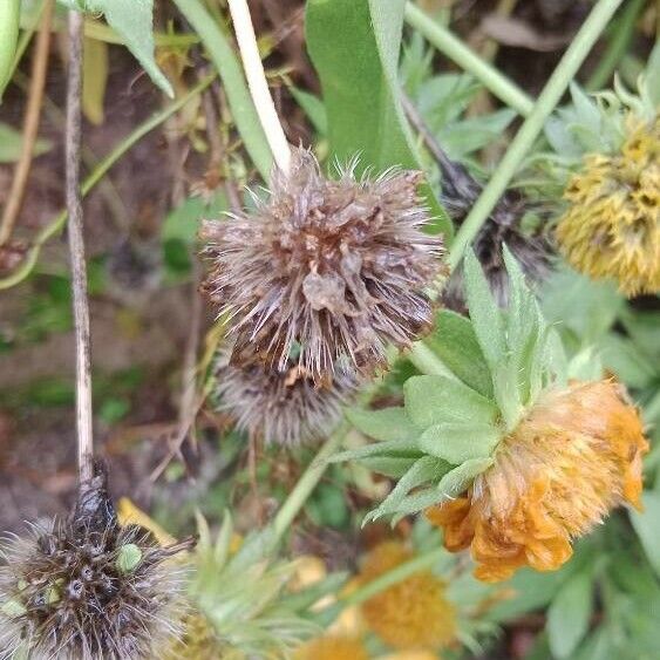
Of the hairy stem seen at (x=79, y=250) and the spiky seed ball seen at (x=324, y=269), the shallower in depth is the spiky seed ball.
Measured from the camera, the yellow flower head seen at (x=549, y=481) is 6.4in away.
In the real scene, the yellow flower head seen at (x=549, y=481) and the spiky seed ball seen at (x=324, y=269) are separated by 1.5in, point to point.
The camera is separated from pixel (x=362, y=136) by 7.3in.
The range from the camera to pixel (x=349, y=100) is 7.3in.
From the lens, pixel (x=553, y=442) is about 6.5in away.
